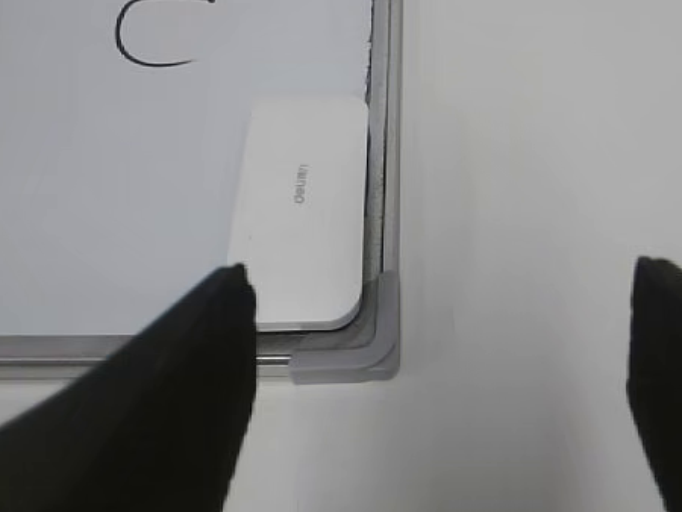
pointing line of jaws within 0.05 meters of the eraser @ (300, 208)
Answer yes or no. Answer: no
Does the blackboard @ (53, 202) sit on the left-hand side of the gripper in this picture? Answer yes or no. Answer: yes
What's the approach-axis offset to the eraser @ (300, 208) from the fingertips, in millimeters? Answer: 221
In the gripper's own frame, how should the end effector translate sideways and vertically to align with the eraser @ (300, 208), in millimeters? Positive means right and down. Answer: [-65, 99]
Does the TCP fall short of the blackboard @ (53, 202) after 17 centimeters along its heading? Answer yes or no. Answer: yes
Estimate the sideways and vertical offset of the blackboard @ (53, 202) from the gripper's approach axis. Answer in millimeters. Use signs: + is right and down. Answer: [-193, 105]
